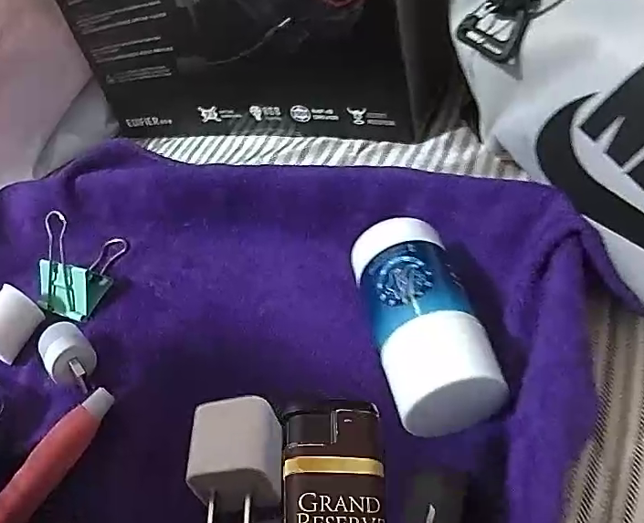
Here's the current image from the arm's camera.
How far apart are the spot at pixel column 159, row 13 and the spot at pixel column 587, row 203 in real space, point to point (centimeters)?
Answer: Looks like 24.8cm.
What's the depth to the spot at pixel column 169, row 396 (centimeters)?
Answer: Depth: 22.0cm.
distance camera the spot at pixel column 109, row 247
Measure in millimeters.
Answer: Somewhere near 296mm.
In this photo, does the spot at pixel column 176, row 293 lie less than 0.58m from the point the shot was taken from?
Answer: yes
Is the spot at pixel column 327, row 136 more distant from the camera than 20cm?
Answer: yes
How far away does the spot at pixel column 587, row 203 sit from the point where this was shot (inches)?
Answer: The depth is 7.6in.
